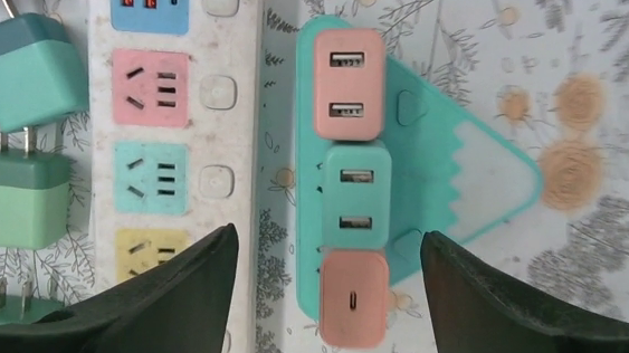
If the teal power strip near x=419, y=139 and the teal plug near x=30, y=73 swapped places, on which side of the teal power strip near x=419, y=139 would the teal plug near x=30, y=73 then be in the image, left or right?
right
Which side of the teal plug near x=30, y=73, right or left in the camera view, faces away from the teal power strip near x=419, y=139?
left
If you slide a card upward over the picture from the bottom, which of the teal power strip near x=419, y=139 or the teal plug near x=30, y=73 disappears later?
the teal plug
